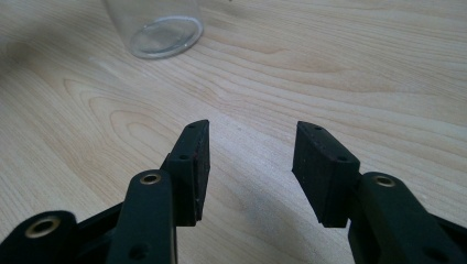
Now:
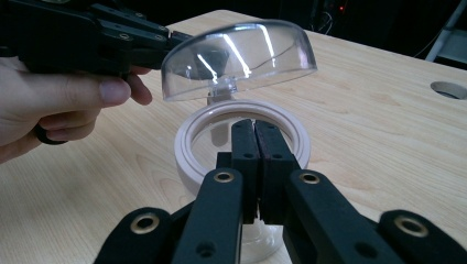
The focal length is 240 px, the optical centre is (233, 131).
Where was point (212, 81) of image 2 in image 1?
moved
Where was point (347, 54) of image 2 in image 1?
out of view
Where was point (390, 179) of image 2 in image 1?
[364, 57]
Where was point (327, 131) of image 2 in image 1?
[291, 19]
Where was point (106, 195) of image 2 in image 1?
[26, 124]
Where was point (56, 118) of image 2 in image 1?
out of view
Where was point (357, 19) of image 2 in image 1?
out of view
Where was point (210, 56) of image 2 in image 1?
moved
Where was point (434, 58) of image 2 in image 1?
out of view
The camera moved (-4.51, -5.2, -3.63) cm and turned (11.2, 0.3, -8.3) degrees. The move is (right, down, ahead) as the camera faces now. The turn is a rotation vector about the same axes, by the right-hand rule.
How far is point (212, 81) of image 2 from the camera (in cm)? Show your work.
In image 1: it moved, so can't triangulate
Depth by eye ≈ 12.0 cm
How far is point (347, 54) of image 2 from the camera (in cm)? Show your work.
In image 1: out of view, so can't triangulate
Depth by eye ≈ 43.7 cm
